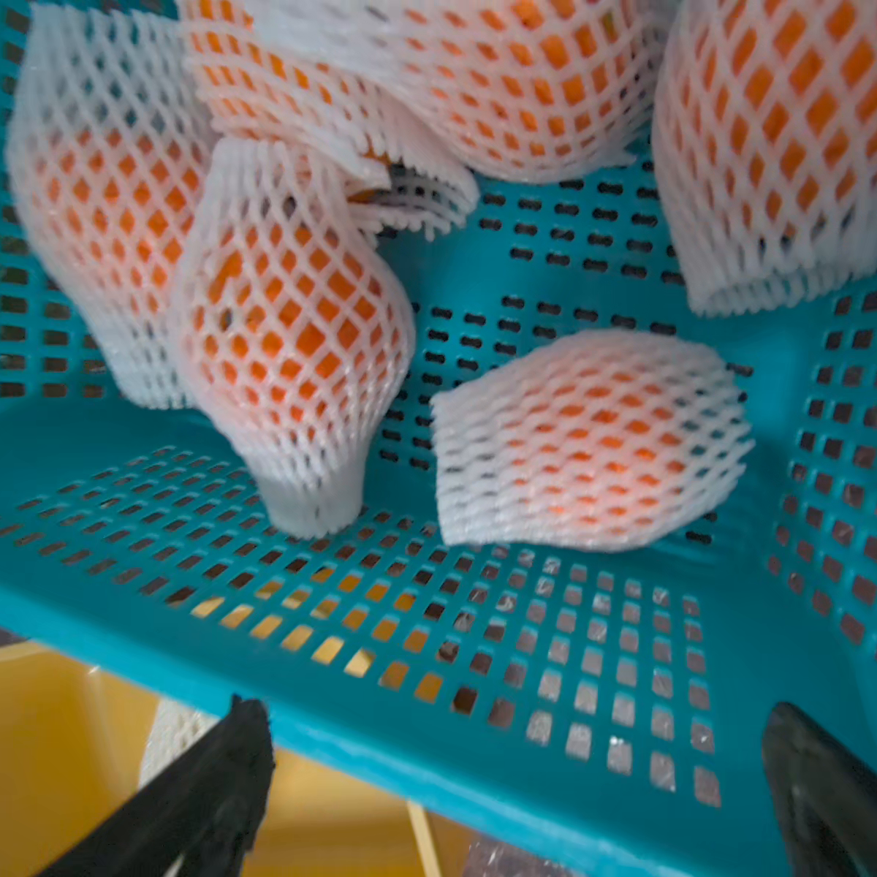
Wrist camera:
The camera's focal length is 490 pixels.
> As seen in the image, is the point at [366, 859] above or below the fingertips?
In the image, the point at [366, 859] is below the fingertips.
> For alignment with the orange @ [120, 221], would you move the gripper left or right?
Left!
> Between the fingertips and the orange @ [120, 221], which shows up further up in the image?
In the image, the orange @ [120, 221] appears further up.
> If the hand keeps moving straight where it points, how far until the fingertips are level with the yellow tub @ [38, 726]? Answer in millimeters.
Approximately 103 mm.
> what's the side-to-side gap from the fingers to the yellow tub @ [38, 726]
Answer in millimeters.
Approximately 248 mm to the left.
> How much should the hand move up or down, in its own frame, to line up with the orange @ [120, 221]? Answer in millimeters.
It's 76 mm up.
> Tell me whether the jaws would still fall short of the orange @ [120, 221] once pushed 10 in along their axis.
no
